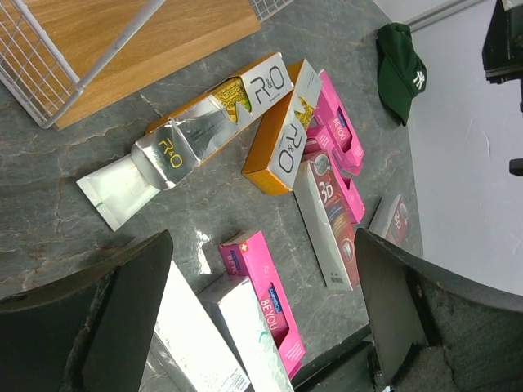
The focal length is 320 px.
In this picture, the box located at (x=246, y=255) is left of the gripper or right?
left
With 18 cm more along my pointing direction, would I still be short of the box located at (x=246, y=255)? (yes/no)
no
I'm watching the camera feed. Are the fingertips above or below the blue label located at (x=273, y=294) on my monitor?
above
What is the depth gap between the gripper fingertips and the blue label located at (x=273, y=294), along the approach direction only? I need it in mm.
59 mm
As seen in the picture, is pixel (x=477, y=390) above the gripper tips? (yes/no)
no
